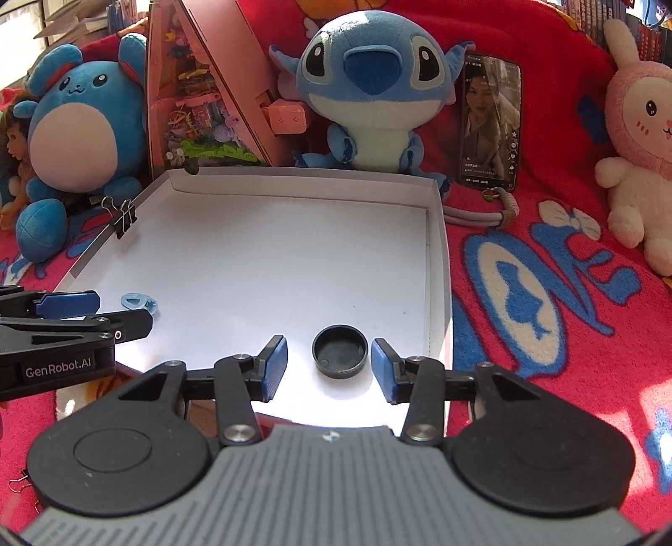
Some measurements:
Q1. Depth check: which is nearer the camera, the shallow white cardboard tray at (436, 268) or the black binder clip at (124, 218)?
A1. The shallow white cardboard tray

Q2. how far away is the blue Stitch plush at (374, 93) from the camera in this shot
A2. 9.0 in

Q3. how far between the black binder clip at (124, 218) and the shallow white cardboard tray at (436, 268)
A3. 11.3 in

Q4. At what distance from the camera does the phone at (489, 122) appear?
A4. 11.7 in

Q5. Distance from camera to point (483, 255): does it exceed 12 in?
A5. No

